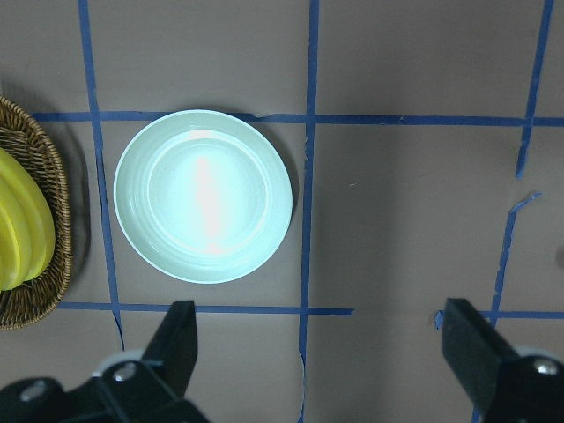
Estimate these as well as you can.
Is point (182, 58) out past 1 m from the camera?

no

From the camera's viewpoint, is point (464, 382) closer in than the plate at (203, 196)?

yes

What distance is point (102, 312) from the camera at?

0.522 m

Tell which is farther away: point (471, 100) or point (321, 382).

point (321, 382)

